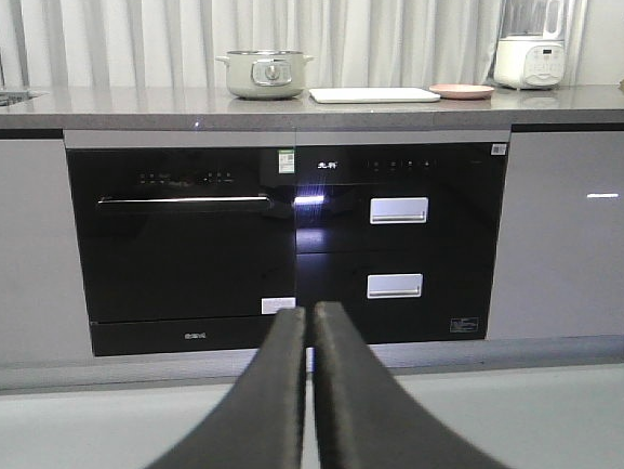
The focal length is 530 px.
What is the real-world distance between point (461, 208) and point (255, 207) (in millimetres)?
587

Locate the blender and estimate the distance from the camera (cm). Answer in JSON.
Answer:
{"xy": [533, 34], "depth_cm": 188.0}

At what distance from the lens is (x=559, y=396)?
5.358 ft

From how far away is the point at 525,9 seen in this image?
6.154ft

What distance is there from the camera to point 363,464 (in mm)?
63

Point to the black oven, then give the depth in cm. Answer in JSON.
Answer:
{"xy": [178, 250], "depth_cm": 150.0}

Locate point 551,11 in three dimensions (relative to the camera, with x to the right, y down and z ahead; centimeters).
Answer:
(81.9, -76.5, 182.2)

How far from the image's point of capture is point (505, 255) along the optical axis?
161.1cm

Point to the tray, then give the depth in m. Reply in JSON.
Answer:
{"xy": [374, 95], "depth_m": 1.663}

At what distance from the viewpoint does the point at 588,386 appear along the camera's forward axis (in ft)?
5.51

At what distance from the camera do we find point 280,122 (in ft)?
4.56

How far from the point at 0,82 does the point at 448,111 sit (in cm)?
157.4

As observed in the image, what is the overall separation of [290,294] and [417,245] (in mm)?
400

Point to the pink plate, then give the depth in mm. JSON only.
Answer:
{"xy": [461, 90], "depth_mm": 1671}

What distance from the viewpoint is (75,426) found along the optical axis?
58.78 inches

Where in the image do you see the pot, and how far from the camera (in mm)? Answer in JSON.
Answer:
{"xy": [265, 74], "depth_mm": 1542}

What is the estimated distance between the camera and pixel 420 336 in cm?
169.6

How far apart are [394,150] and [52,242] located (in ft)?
3.14

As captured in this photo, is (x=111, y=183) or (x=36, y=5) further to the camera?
(x=36, y=5)

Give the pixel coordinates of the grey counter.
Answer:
[135, 103]

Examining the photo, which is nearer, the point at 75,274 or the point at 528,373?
the point at 75,274

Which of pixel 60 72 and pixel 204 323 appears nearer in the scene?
pixel 204 323

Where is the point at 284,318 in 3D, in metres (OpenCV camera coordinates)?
(-0.006, 0.020, 0.126)
